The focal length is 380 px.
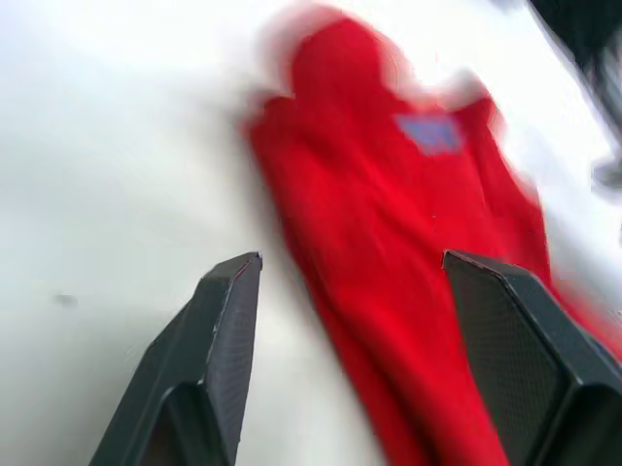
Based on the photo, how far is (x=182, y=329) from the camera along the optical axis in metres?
0.07

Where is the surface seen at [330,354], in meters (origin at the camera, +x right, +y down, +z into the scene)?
(0.007, 0.042, 0.129)

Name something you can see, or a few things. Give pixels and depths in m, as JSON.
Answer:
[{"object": "t-shirt", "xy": [389, 215], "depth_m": 0.150}]

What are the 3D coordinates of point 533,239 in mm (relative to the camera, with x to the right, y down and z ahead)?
(136, 4, 232)

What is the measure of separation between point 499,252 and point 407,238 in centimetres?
8.5

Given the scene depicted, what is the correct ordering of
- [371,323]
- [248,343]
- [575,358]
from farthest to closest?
[371,323], [248,343], [575,358]

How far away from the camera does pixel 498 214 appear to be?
0.733 ft

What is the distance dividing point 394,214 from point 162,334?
10.6cm

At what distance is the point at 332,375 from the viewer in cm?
13.6

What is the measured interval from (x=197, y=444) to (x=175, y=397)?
0.036 ft

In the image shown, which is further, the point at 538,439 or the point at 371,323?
the point at 371,323

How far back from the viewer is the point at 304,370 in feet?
0.44

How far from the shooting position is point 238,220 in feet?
0.46

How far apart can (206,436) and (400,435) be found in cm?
8.0

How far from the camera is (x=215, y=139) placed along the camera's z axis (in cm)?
14.8

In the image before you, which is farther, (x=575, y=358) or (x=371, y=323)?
(x=371, y=323)

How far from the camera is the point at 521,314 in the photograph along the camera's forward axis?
0.07 m

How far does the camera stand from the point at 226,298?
0.07m
